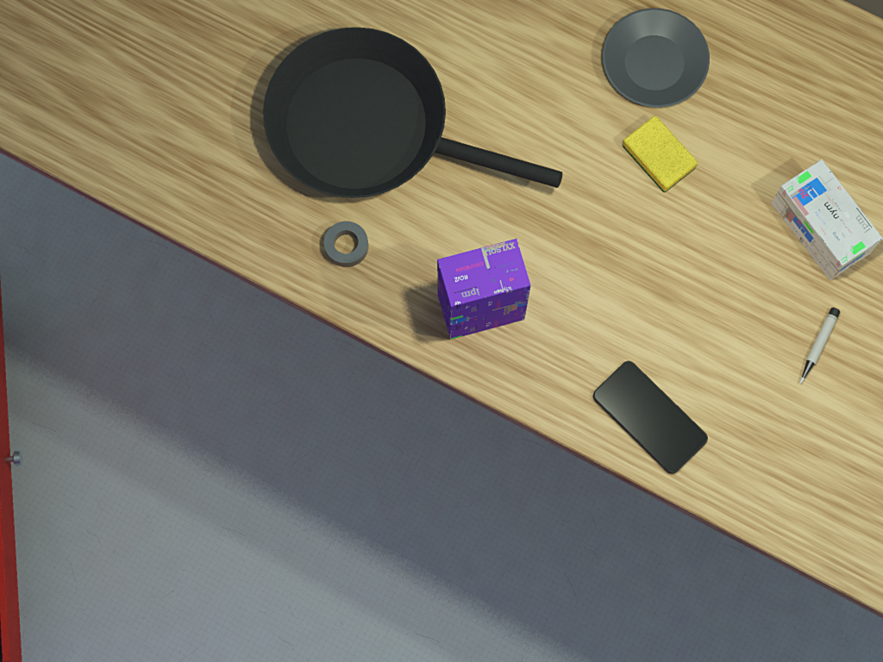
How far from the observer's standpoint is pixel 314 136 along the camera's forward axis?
7.182 feet

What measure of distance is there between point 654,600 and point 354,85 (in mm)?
1179

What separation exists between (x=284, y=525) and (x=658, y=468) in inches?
41.06

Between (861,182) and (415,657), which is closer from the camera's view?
(861,182)

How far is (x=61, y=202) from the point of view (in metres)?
3.098

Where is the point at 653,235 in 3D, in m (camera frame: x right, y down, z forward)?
(0.278, -0.125, 2.158)

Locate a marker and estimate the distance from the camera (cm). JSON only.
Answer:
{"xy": [820, 340], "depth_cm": 210.8}

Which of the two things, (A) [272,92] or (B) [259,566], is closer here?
(A) [272,92]

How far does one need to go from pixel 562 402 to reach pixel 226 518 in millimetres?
1034

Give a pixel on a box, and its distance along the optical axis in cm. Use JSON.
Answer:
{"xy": [483, 288], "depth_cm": 197.1}

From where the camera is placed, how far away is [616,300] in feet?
7.008

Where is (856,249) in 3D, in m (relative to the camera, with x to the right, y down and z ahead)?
(0.526, -0.103, 2.080)

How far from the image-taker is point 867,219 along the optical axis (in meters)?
2.090

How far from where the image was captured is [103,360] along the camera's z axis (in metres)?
3.022

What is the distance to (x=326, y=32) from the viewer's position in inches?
85.91

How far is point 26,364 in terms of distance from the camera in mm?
3021

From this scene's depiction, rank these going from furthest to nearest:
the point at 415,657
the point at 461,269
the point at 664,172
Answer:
1. the point at 415,657
2. the point at 664,172
3. the point at 461,269

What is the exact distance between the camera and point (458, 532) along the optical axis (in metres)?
2.942

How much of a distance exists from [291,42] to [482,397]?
554 mm
